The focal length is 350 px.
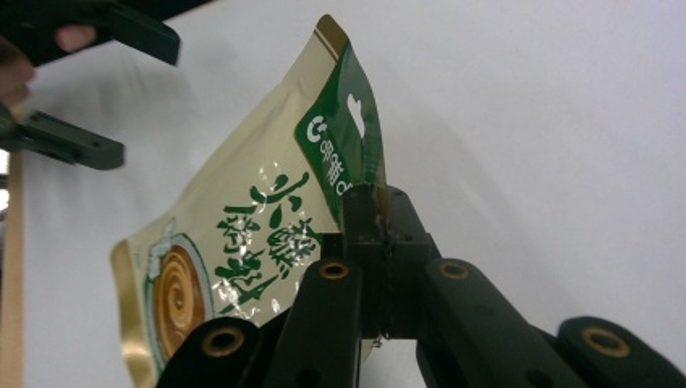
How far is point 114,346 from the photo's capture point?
7.07 inches

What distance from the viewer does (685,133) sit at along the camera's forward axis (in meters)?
0.20

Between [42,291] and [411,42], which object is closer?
[42,291]

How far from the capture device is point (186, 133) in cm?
24.4

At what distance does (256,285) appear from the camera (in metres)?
0.17

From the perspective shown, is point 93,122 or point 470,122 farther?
point 93,122

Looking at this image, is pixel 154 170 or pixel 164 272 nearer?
pixel 164 272

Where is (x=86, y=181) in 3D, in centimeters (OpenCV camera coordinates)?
(-17.1, -0.8, 23.4)

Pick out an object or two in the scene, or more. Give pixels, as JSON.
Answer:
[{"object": "pouch", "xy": [245, 243]}, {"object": "green header strip", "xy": [345, 136]}]

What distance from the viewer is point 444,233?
0.609ft

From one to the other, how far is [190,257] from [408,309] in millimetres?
139

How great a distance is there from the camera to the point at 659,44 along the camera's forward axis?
8.92 inches

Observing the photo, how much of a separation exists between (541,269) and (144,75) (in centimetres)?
30.6

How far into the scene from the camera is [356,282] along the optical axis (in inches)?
2.72

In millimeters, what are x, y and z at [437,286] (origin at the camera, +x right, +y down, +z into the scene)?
(18, 18, 67)

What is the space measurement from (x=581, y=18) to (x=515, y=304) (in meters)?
0.21

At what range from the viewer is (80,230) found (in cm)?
21.6

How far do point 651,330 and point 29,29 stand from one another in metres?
0.34
